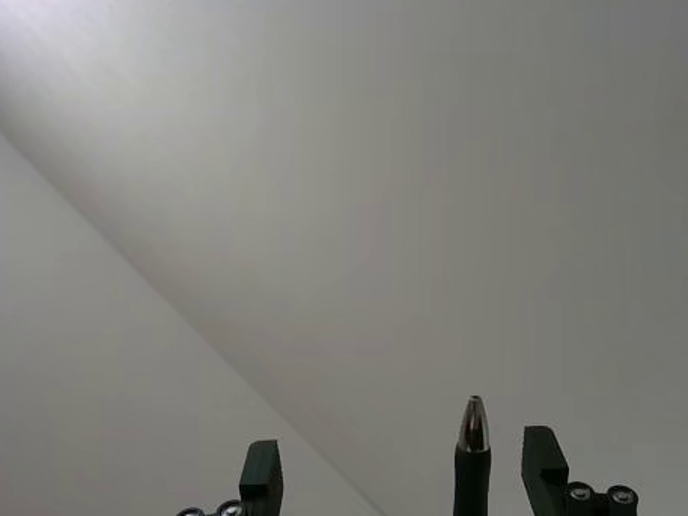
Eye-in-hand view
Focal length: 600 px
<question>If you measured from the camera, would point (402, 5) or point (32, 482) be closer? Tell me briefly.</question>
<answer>Point (402, 5).</answer>
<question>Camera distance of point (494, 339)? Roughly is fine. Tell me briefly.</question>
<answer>That's 19 inches.</answer>
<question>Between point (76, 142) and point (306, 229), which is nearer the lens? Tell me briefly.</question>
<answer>Point (306, 229), it seems.</answer>
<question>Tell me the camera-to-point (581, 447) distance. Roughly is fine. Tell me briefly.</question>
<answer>Its depth is about 19 inches.</answer>
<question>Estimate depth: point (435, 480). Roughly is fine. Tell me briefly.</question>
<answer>Approximately 28 inches.</answer>
